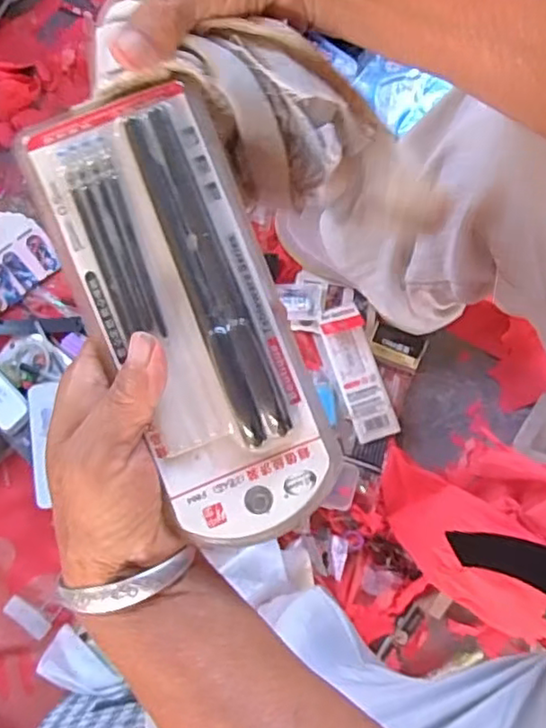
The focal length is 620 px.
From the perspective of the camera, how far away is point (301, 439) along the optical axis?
0.856 ft

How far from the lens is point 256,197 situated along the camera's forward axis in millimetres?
311

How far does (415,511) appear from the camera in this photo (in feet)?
2.25

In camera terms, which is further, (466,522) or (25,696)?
(25,696)

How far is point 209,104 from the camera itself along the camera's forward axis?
0.842 feet

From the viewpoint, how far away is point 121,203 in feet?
0.80

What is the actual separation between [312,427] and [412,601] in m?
0.51

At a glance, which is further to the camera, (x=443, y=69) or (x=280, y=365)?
(x=443, y=69)

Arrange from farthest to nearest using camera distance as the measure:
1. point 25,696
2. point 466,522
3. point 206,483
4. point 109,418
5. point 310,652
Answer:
point 25,696 > point 466,522 > point 310,652 > point 206,483 > point 109,418

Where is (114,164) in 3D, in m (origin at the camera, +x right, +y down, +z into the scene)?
(-0.064, -0.080, 0.243)

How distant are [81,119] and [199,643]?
0.22 meters

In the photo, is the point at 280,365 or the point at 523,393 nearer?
the point at 280,365

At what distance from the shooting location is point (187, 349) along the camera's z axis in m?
0.26

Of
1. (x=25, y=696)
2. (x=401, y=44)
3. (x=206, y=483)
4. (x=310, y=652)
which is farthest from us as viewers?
(x=25, y=696)

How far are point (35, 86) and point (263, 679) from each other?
2.573 feet

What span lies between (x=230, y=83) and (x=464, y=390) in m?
0.58

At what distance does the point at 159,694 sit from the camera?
0.24 meters

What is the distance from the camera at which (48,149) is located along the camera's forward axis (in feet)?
0.80

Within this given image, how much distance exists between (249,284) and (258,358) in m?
0.03

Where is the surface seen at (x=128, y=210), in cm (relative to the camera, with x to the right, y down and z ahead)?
(-5.9, -6.2, 24.6)

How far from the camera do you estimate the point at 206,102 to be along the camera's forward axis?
256 mm

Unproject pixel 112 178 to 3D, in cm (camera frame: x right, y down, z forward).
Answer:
(-6.5, -7.5, 24.3)

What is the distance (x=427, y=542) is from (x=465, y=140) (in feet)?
1.38
